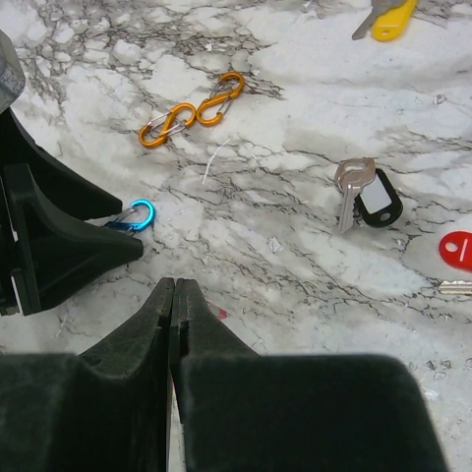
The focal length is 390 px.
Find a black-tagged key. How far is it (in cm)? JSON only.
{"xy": [380, 206], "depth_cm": 22.2}
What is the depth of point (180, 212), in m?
0.280
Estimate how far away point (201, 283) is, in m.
0.256
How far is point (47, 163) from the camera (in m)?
0.231
